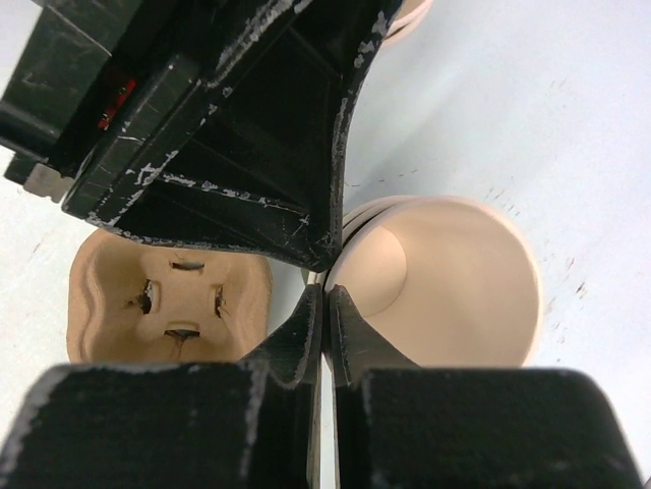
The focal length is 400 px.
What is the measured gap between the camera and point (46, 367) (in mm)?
260

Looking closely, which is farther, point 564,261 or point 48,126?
point 564,261

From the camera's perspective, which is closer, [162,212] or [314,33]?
[314,33]

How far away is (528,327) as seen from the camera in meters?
0.154

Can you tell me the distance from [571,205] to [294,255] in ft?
0.894

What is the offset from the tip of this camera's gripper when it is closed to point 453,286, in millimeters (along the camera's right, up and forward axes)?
(62, -3, 47)

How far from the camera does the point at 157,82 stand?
0.068 meters

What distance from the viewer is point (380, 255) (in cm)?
22.9

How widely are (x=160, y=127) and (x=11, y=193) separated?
24.5 centimetres

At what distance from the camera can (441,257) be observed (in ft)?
0.655

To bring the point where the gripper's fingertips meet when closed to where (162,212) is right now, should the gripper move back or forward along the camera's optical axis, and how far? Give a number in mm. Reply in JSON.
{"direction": "back", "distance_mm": 46}

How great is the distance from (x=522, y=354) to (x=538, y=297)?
2.3 centimetres

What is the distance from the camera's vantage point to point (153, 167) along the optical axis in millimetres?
82

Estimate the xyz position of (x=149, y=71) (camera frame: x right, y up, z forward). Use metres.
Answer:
(-0.033, 0.032, 0.072)

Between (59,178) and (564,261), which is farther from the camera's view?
(564,261)

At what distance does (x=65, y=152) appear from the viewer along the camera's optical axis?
7.8cm

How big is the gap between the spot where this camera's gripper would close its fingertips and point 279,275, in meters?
0.134

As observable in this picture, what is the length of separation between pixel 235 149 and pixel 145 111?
28 mm

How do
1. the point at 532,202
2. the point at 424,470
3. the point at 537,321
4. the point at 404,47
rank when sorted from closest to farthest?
the point at 424,470
the point at 537,321
the point at 404,47
the point at 532,202

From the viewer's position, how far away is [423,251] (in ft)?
0.695

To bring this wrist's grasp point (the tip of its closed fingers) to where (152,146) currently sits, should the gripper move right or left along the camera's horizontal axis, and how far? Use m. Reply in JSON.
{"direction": "left", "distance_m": 0.034}

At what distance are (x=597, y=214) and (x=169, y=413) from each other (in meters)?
0.367

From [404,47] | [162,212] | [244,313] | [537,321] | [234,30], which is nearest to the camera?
[234,30]

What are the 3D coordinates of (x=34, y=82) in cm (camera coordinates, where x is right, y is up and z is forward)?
(-5.2, 2.9, 6.9)

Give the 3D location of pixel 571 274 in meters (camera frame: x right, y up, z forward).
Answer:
(0.193, -0.022, 0.317)

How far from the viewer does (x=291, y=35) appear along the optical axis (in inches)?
3.03

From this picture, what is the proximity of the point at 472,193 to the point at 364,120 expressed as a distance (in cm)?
9.7
